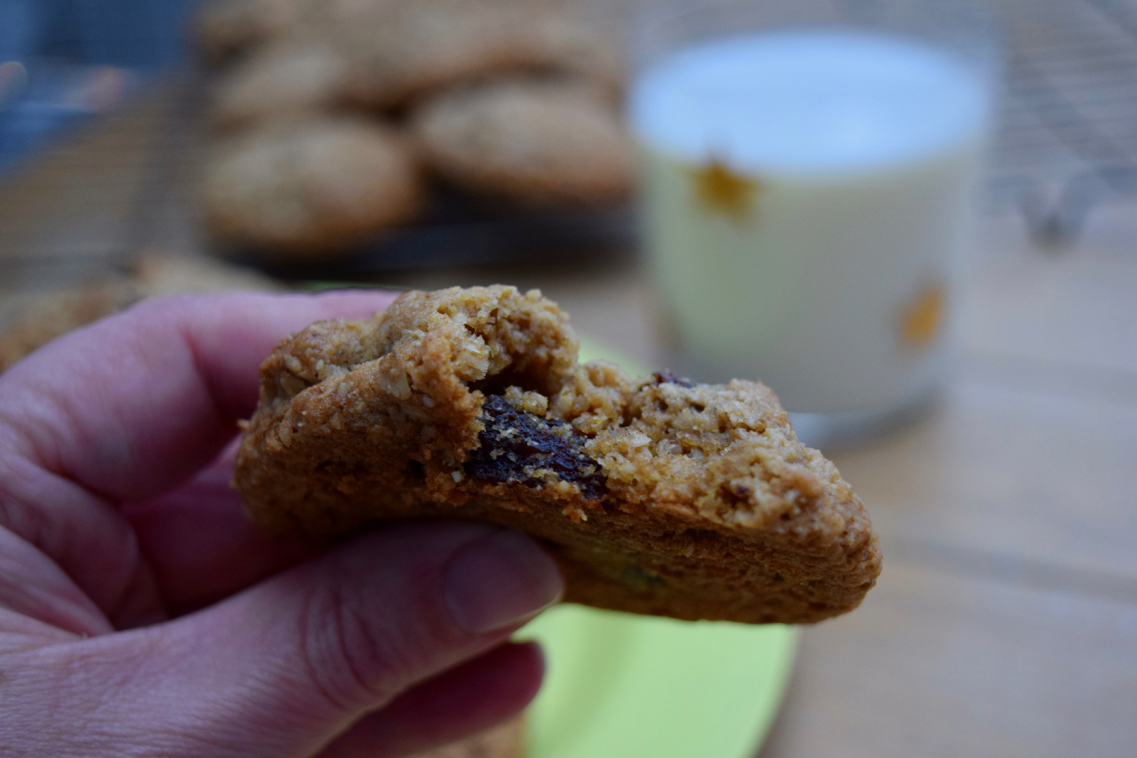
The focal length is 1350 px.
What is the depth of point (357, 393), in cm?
14.4
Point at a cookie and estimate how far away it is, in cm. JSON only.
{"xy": [553, 459], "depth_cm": 14.7}
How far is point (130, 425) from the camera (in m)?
0.181
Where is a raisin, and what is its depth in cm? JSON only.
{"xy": [530, 450], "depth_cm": 14.8}
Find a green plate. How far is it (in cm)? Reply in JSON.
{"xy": [654, 681], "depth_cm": 21.6}
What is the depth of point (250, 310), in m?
0.185
